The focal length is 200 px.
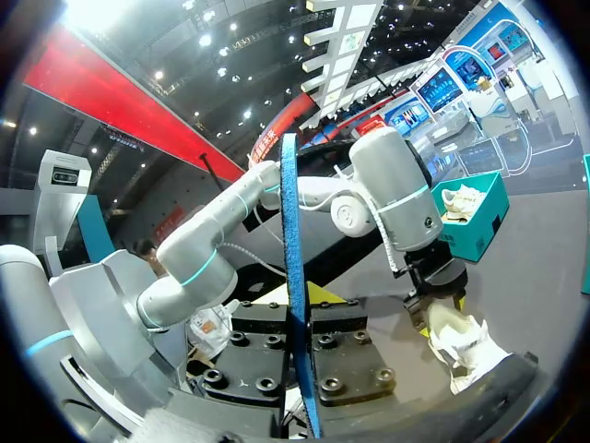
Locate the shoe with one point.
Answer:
(465, 341)

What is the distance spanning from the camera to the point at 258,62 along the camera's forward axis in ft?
14.852

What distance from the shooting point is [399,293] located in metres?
0.555

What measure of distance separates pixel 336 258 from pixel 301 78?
643.3cm

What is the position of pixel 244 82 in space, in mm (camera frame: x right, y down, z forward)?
(-1697, -4043, 4964)

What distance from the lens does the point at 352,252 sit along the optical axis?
9.057 ft

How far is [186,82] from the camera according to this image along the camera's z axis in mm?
3854

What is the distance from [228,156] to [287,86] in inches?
134.56

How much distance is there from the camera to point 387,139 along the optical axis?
0.807ft

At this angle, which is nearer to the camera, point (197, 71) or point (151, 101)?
point (151, 101)

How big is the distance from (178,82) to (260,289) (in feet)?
17.985

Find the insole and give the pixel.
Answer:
(295, 277)

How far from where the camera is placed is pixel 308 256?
9.019 ft

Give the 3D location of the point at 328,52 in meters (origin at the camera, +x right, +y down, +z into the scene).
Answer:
(1.030, -5.602, 5.097)

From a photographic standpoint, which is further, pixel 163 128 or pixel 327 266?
pixel 163 128

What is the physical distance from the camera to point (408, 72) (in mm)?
6001

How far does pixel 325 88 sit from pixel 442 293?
7.911m

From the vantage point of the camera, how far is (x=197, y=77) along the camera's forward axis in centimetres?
392.0

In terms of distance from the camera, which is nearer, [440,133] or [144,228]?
[440,133]
